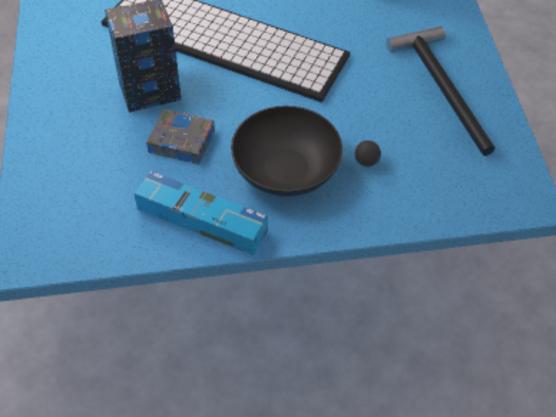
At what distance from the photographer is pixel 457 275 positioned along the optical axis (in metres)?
1.90

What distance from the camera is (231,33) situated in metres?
1.46

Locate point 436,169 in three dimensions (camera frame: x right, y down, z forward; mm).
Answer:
(257, -63, 1307)

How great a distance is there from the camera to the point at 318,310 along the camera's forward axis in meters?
1.85

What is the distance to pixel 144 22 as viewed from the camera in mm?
1256

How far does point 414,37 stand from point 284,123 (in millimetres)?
321

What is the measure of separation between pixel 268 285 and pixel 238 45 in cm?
64.4

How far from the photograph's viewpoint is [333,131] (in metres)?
1.29

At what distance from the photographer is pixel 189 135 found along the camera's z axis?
4.290 ft

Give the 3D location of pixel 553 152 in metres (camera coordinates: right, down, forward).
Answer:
(0.741, -0.148, 2.122)

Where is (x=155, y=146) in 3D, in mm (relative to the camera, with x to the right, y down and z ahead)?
(-192, -98, 1302)

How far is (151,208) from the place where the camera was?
123.6cm

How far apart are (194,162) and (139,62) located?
0.18 m

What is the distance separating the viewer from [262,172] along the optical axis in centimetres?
129.5

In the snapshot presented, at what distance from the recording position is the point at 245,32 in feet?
4.81

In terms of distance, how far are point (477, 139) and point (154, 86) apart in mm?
540
